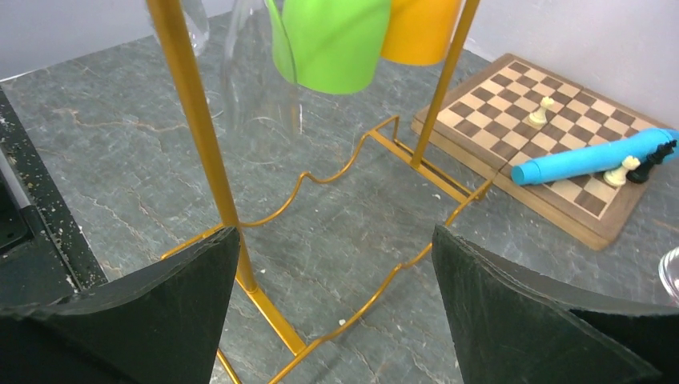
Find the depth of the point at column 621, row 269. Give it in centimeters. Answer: ~39.1 centimeters
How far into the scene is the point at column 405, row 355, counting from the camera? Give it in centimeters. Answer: ~32.0 centimeters
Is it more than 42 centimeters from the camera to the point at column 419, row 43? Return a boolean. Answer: false
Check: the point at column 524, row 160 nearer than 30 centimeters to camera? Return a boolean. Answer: false
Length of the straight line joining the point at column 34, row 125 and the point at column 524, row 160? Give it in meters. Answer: ~0.680 meters
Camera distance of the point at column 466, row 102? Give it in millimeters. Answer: ~532 millimeters
